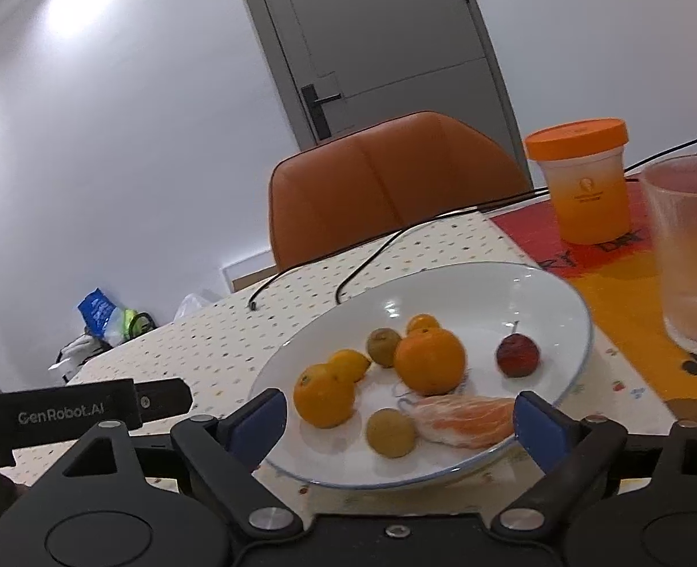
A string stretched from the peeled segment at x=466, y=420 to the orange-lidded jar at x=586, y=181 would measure 25.9 centimeters.
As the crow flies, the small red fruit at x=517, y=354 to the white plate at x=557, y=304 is 4.0 centimeters.
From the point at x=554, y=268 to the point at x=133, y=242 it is 190.1 centimeters.
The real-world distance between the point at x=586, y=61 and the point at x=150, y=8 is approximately 172.1 centimeters.
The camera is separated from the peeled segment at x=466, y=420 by 18.1 centimeters.
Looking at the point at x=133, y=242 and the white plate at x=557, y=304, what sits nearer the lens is the white plate at x=557, y=304.
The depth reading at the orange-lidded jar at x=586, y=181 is 32.5 centimeters.
